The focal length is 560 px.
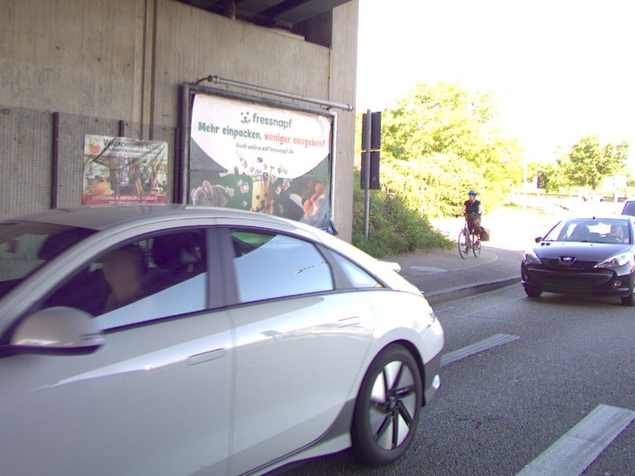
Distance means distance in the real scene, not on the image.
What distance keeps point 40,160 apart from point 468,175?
154 feet

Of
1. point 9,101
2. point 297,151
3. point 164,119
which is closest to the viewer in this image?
point 9,101

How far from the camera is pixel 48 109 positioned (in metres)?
7.45

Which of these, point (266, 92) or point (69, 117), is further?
point (266, 92)

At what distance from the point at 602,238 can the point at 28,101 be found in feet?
31.0

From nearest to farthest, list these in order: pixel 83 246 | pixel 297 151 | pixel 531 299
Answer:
pixel 83 246, pixel 531 299, pixel 297 151

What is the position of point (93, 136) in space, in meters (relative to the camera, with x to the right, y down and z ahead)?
(-3.35, -1.46, 8.01)

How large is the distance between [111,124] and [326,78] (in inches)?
202

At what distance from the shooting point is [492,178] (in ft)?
176

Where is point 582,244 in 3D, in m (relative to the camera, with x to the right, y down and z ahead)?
(4.22, 0.07, 9.87)

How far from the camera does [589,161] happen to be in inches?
2127

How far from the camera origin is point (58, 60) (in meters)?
7.53

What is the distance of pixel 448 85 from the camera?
6145cm

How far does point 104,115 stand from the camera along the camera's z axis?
26.6ft

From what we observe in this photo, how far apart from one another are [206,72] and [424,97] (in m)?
61.3

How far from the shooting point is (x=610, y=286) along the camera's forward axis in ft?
31.1

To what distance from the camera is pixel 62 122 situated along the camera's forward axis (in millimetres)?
7615

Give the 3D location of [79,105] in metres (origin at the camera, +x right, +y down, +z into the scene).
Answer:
(-3.49, -1.86, 7.80)

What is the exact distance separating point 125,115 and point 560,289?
7.49m

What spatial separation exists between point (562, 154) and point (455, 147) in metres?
16.9

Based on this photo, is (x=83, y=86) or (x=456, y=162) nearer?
(x=83, y=86)

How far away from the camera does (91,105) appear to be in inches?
312

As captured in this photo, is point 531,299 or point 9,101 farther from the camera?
point 531,299
